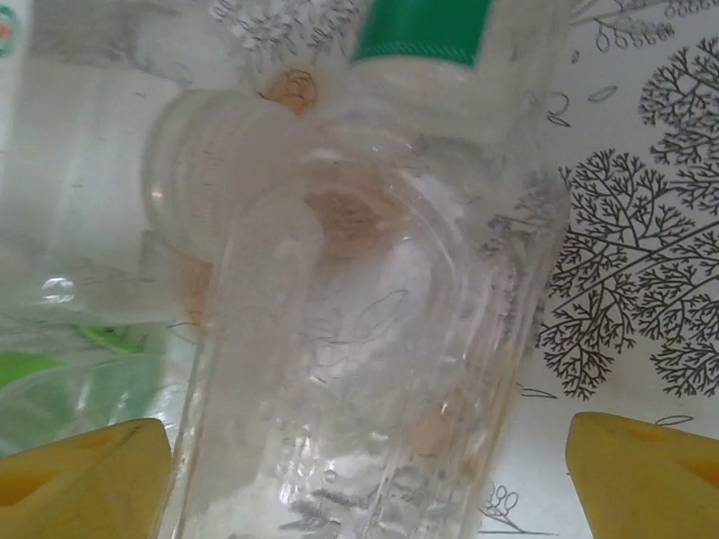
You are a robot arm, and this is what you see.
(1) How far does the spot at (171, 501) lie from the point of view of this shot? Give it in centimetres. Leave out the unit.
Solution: 14.2
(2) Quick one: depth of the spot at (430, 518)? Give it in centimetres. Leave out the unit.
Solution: 11.8
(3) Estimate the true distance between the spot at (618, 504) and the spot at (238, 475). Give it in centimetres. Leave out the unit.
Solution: 10.5
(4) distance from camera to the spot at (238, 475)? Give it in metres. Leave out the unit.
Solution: 0.136
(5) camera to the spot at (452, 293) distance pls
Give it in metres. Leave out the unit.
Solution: 0.118
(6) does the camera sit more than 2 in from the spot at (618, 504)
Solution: yes
